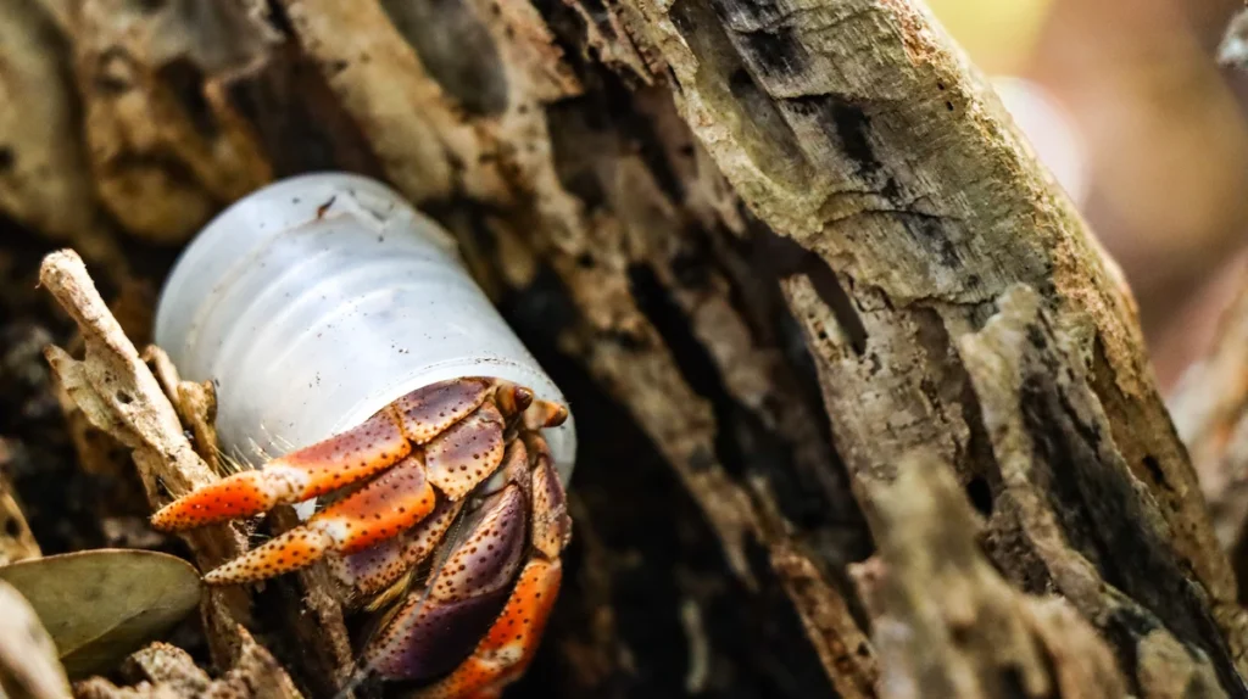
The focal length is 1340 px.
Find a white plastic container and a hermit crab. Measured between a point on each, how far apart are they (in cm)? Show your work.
White plastic container: at (332, 316), depth ≈ 13.2 cm
Hermit crab: at (377, 424), depth ≈ 12.3 cm
Difference in the image plane ≈ 1.2 cm
Depth difference = 13.2 − 12.3 = 0.9 cm
Total distance = √(difference in the image plane² + depth difference²) = √(1.2² + 0.9²) = 1.5 cm
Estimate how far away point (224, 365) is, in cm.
13.6
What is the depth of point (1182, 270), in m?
0.196
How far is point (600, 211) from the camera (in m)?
0.154
